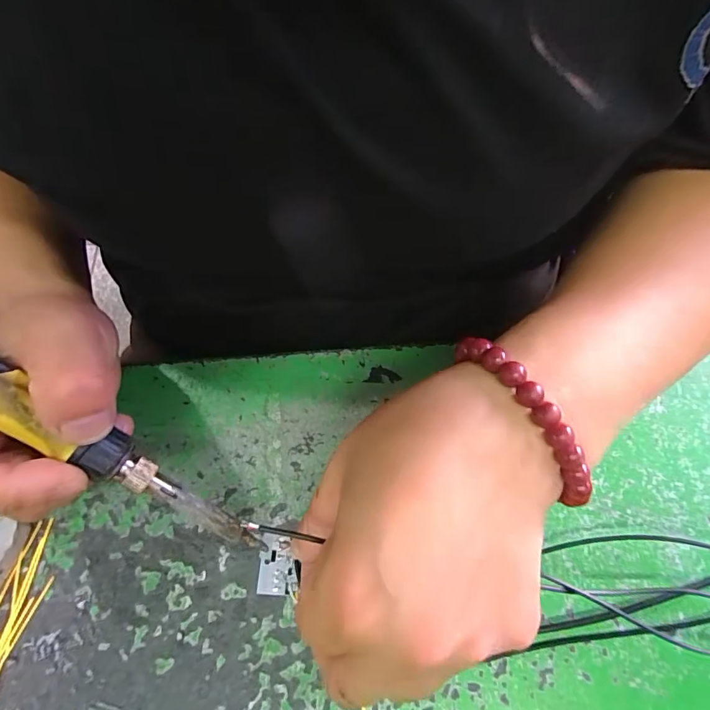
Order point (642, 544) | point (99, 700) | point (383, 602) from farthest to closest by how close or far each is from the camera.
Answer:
1. point (642, 544)
2. point (99, 700)
3. point (383, 602)

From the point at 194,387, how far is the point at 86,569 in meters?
0.092

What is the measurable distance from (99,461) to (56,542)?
7.7 centimetres

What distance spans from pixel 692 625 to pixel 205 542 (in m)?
0.212

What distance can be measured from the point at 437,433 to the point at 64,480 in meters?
0.124

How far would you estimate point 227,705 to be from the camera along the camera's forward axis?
0.553 feet

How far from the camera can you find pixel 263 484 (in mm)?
206

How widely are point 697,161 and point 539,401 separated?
0.463ft

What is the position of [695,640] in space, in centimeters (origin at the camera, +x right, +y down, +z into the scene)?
(14.0, 11.8, 17.8)

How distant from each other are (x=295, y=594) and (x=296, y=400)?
8.8 cm

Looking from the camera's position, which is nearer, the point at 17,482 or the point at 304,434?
the point at 17,482

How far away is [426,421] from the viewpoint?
0.136 metres

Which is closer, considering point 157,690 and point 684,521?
point 157,690

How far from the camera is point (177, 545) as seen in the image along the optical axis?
0.638ft

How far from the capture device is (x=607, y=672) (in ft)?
0.570

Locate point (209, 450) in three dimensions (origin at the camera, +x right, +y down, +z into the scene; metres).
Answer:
(-0.071, 0.047, 0.212)

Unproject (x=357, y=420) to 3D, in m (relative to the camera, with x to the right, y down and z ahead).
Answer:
(0.001, 0.033, 0.220)

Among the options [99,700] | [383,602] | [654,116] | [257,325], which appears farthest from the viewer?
[257,325]

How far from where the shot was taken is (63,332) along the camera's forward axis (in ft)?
0.485

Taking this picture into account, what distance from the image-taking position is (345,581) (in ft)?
0.395

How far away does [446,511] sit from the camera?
12.5 centimetres

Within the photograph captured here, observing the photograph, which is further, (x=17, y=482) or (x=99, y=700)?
(x=99, y=700)

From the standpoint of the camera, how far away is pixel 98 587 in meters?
0.186
